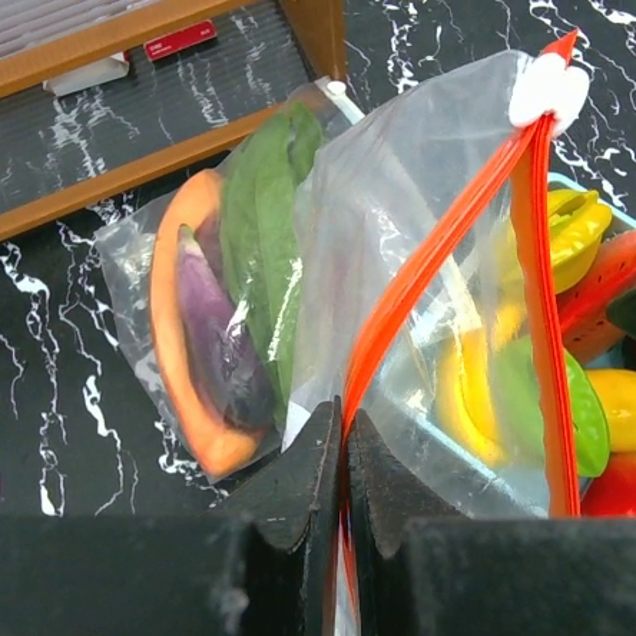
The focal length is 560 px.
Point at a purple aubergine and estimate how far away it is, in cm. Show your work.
Pixel: (228, 374)
Opposite edges: (178, 246), (249, 427)
Size in the image = √((249 - 178)² + (427 - 246)²) = 194 px
Real size ≈ 15.2 cm
Distance from the camera = focal length · real size / size in the image = 560 · 15.2 / 194 = 43.9 cm
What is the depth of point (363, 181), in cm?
17.5
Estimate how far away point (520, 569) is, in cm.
3.1
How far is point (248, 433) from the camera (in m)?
0.404
